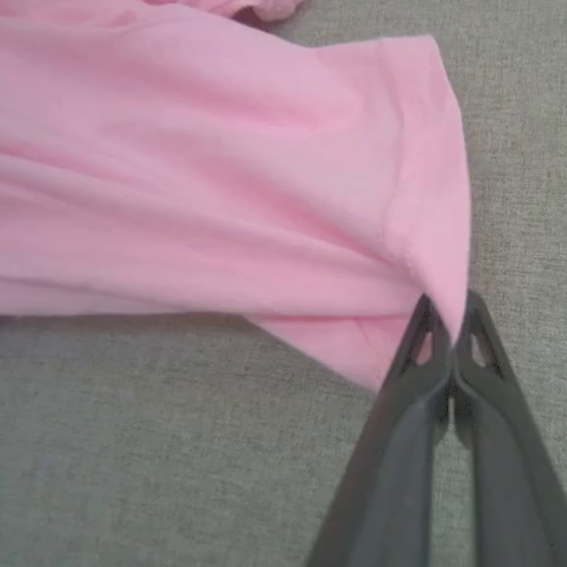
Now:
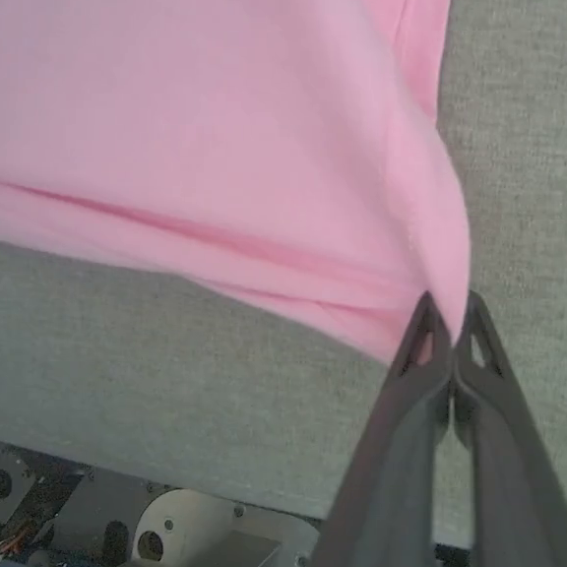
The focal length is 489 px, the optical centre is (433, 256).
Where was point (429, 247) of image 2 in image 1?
moved
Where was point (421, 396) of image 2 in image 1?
on the gripper
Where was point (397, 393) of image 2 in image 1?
on the gripper
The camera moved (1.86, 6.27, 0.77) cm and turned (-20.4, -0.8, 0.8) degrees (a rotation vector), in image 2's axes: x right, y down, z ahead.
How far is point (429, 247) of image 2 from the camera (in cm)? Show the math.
In image 1: it moved, so can't triangulate
Depth: about 10.9 cm
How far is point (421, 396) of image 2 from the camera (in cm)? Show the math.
In image 1: it moves with the camera, so can't triangulate
Depth: about 7.8 cm
